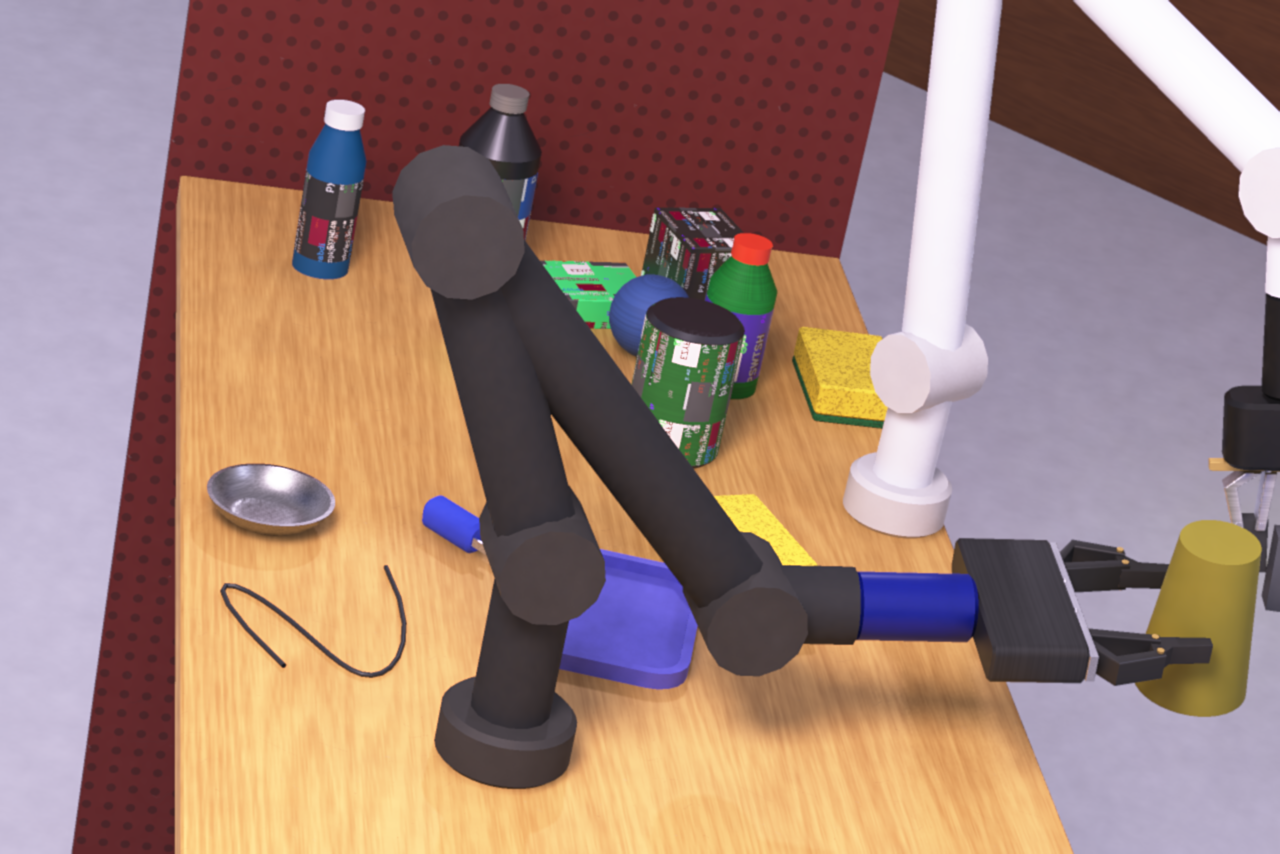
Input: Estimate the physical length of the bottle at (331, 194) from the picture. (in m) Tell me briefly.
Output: 0.14 metres end to end.
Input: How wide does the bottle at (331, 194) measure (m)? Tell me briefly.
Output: Best guess: 0.04 metres.
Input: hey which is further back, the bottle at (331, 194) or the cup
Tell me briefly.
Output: the bottle
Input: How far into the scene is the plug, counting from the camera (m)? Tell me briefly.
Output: I'd estimate 2.45 metres.
